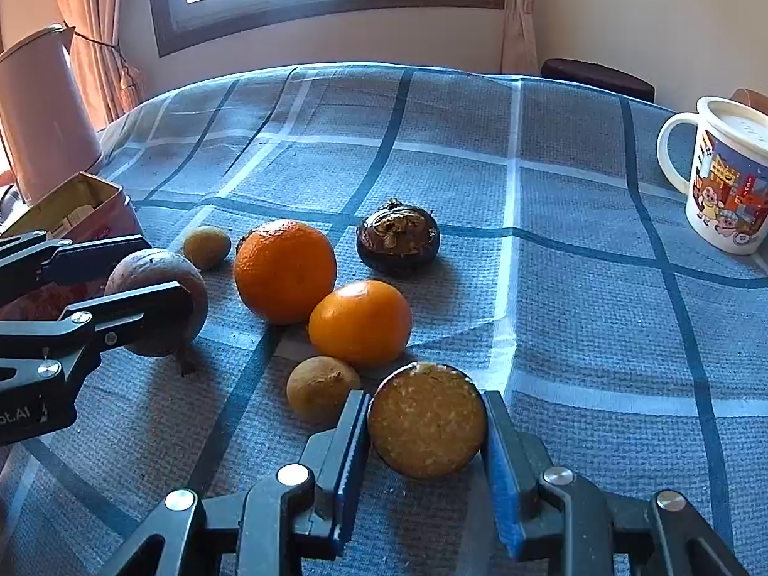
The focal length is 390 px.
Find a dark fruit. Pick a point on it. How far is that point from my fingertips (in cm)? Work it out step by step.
Where the fingertips would meet: pixel (424, 407), depth ≈ 12.9 cm
Dark fruit: pixel (397, 239), depth ≈ 19.0 cm
Forward = object depth − fingertip depth = 19.0 − 12.9 = 6.1 cm
Right of the fingertips ≈ -1.3 cm
Down from the fingertips ≈ -6.7 cm
Straight-line distance = √(forward² + right² + down²) = √(6.1² + (-1.3)² + (-6.7)²) = 9.2 cm
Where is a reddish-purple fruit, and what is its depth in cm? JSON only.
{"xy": [150, 267], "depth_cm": 13.0}
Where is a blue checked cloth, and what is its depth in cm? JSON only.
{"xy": [649, 338], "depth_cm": 16.9}
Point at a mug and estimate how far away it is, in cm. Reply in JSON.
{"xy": [739, 193], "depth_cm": 18.9}
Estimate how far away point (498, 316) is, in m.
0.17
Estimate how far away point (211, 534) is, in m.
0.06
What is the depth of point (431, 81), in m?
0.32
